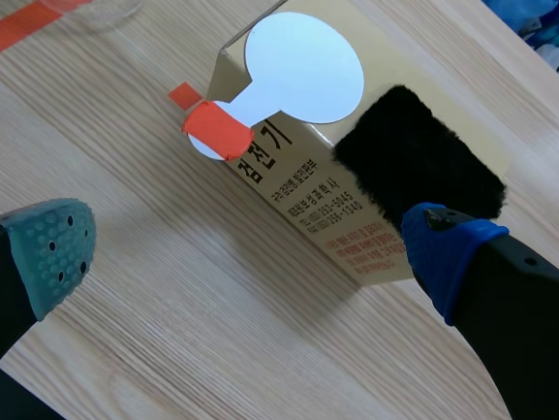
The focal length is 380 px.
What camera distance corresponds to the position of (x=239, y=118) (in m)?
0.184

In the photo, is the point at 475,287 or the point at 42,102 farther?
the point at 42,102

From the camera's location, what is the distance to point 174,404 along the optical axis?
231 mm

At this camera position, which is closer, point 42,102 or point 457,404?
point 42,102

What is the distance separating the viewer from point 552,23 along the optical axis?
4.966 ft

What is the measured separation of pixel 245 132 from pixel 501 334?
5.44 inches

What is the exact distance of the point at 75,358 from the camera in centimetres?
22.2

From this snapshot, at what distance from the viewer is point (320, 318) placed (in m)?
0.278

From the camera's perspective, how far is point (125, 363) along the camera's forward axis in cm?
22.9

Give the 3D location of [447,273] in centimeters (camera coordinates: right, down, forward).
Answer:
(4.2, 1.6, 9.3)

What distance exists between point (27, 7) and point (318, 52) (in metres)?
0.224

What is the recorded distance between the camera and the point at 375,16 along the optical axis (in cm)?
39.4

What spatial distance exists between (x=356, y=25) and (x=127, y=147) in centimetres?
17.4

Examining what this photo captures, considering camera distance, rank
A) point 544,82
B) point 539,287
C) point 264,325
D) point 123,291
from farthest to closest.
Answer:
point 544,82
point 264,325
point 123,291
point 539,287

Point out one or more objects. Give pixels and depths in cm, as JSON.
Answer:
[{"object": "white round paddle", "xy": [303, 69], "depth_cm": 20.5}]

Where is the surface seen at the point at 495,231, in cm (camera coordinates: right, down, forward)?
(4.9, 0.5, 8.5)

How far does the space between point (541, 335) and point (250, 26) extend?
7.62 inches

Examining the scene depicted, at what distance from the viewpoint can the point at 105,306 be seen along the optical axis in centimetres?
23.5
